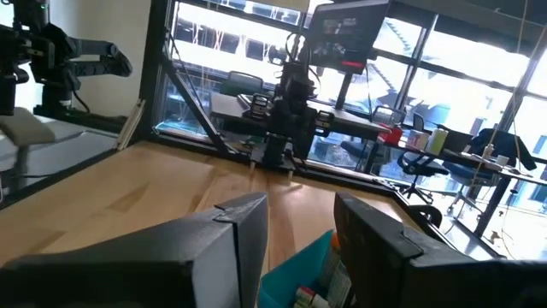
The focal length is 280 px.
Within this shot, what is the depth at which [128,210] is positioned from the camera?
0.429 m

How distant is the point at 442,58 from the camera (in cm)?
344.7

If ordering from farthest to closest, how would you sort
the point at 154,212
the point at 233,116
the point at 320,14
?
the point at 320,14 → the point at 233,116 → the point at 154,212

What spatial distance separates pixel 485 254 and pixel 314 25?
268.3cm

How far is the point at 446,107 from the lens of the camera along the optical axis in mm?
3552

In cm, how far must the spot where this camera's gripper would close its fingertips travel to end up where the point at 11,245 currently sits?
38.2

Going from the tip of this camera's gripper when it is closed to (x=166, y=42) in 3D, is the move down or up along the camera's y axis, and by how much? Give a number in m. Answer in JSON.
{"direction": "up", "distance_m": 0.298}

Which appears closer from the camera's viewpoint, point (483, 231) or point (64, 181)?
point (64, 181)

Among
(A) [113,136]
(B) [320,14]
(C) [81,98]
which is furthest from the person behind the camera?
(B) [320,14]

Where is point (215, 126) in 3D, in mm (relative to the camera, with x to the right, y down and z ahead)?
(-178, -79, 785)

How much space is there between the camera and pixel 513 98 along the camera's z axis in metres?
3.451

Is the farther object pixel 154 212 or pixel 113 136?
pixel 113 136

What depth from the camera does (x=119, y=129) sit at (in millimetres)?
730

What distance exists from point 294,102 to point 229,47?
3.028 m

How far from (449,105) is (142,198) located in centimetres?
397.7

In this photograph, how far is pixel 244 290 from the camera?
67 millimetres

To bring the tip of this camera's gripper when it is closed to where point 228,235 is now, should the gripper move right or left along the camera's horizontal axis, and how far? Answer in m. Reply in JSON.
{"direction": "left", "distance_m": 0.022}

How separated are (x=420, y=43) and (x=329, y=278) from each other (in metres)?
3.824

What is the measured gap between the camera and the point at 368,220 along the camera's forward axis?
78 mm

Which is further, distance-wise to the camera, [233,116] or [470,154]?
[470,154]

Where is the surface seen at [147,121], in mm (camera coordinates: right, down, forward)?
(-345, -84, 727)

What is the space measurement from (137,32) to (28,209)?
2950mm

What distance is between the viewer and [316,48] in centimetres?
146.0

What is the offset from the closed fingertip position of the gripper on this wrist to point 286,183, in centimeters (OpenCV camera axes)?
(1.0, 5.7, 60.3)

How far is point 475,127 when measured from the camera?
141.00 inches

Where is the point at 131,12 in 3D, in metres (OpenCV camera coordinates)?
(-1.467, -1.406, 2.730)

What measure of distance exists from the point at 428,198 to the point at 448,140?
91.8 cm
